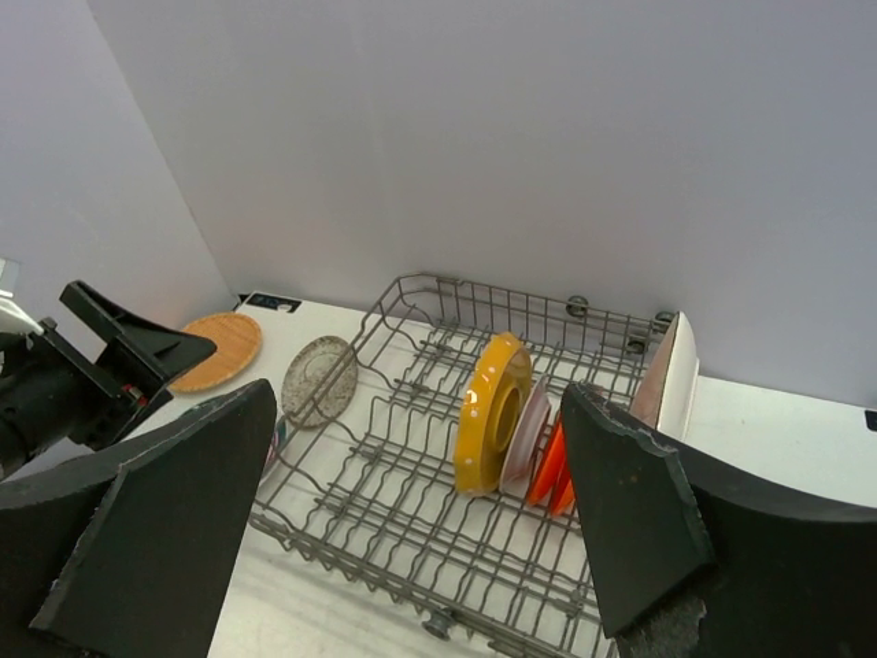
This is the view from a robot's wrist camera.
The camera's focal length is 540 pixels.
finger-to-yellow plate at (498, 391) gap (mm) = 424
